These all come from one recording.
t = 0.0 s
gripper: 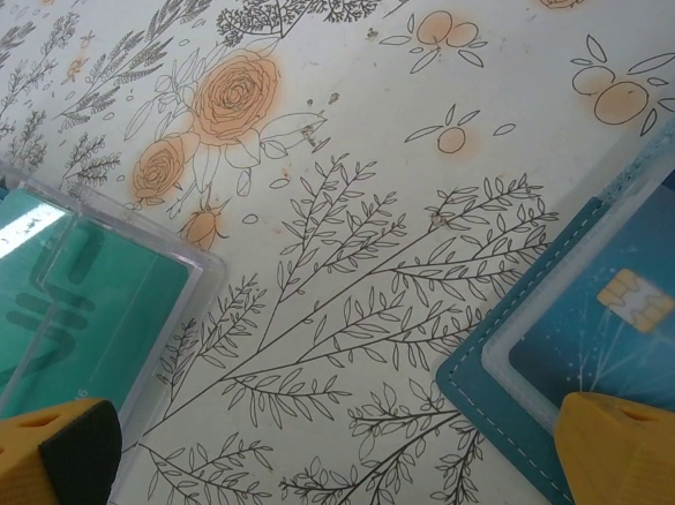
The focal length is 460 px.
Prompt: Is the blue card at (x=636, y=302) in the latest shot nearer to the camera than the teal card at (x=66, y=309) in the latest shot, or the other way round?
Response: blue card

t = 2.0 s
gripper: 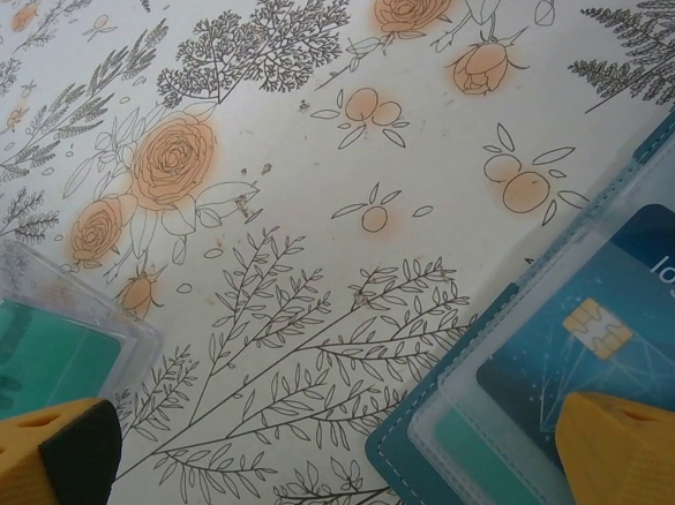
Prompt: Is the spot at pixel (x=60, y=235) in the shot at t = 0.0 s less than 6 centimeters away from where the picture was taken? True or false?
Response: False.

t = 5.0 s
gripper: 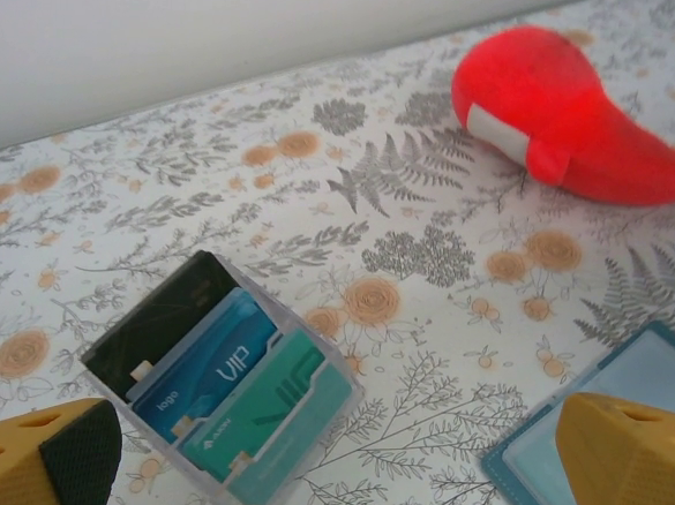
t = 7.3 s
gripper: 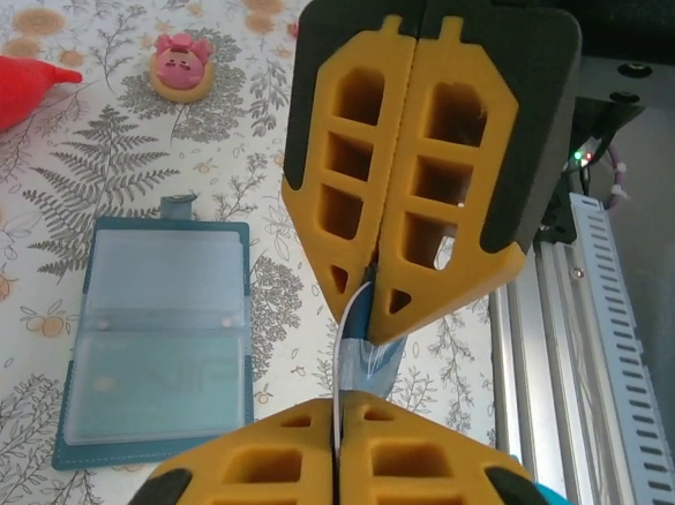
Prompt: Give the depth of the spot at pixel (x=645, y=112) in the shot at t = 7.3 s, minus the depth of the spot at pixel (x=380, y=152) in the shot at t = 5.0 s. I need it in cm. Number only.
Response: 13.6

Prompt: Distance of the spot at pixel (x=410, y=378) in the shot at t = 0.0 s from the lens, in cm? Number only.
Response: 11.9

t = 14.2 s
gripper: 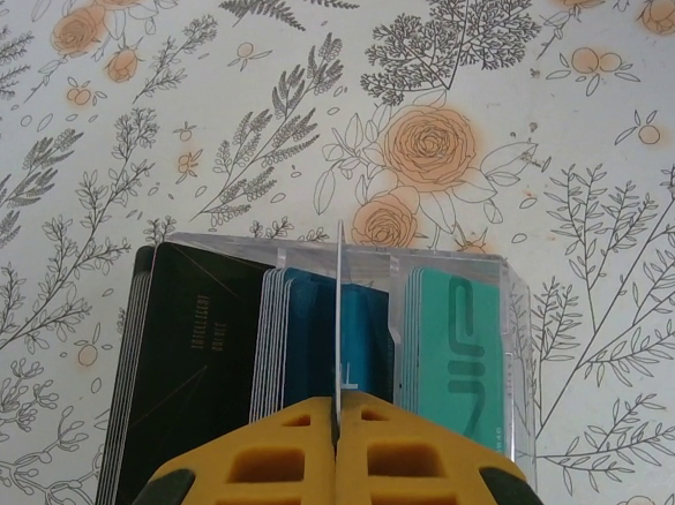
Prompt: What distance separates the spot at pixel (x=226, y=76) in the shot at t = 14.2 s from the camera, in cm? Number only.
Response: 22.0

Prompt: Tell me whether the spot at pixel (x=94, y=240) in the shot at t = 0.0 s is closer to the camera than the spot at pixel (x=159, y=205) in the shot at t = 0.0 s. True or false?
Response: True.

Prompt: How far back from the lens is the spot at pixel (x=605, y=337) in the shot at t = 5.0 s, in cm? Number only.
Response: 30.7

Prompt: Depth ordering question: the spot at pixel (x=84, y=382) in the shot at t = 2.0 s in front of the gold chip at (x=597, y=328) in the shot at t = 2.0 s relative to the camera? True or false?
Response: False.

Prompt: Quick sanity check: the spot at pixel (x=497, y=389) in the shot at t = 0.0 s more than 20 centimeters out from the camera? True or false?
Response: False.

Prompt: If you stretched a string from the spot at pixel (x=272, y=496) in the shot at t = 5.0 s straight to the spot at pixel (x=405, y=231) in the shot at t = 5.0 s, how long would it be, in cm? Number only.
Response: 21.7

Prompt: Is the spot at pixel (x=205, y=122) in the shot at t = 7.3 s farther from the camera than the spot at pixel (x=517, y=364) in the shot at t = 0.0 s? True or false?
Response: True.

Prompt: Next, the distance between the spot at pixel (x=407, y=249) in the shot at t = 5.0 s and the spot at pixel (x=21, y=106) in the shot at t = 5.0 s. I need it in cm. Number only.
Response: 48.5

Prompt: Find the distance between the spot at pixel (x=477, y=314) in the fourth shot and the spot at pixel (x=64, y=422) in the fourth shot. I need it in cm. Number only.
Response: 27.9

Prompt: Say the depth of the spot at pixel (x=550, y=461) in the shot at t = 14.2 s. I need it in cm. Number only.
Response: 16.3

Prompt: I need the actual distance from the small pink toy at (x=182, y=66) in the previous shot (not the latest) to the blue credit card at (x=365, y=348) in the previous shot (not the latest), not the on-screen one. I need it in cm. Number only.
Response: 34.0

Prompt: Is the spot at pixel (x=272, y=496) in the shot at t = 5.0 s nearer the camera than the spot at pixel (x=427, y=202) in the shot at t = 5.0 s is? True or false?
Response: True.

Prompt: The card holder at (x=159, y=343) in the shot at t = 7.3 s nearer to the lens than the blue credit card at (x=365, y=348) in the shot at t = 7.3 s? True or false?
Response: False.

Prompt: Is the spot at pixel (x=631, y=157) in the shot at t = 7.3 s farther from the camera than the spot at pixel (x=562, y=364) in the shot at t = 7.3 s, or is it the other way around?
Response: spot at pixel (x=631, y=157) in the shot at t = 7.3 s

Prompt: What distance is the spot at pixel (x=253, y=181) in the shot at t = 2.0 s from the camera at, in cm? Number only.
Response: 15.9

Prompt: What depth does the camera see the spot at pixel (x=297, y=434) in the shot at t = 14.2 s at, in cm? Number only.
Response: 7.4

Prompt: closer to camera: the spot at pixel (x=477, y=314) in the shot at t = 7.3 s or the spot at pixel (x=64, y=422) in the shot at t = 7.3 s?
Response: spot at pixel (x=64, y=422) in the shot at t = 7.3 s

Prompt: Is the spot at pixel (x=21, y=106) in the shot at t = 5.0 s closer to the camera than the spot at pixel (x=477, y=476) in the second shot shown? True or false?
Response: False.

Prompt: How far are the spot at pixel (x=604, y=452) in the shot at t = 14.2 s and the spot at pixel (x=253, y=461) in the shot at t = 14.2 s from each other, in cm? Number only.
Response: 14.6

